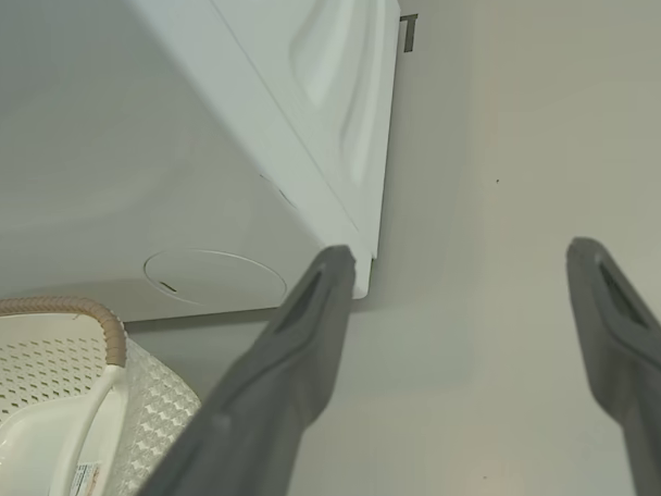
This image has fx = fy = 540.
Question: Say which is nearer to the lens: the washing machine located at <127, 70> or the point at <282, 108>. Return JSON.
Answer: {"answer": "washing machine located at <127, 70>"}

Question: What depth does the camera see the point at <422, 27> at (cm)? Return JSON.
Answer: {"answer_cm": 66.6}

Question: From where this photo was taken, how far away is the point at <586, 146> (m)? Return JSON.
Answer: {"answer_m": 0.486}

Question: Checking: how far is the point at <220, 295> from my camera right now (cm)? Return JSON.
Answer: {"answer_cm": 50.4}

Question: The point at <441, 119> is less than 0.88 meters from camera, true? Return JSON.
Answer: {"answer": true}

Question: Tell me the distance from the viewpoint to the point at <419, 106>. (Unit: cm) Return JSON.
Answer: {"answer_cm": 60.0}

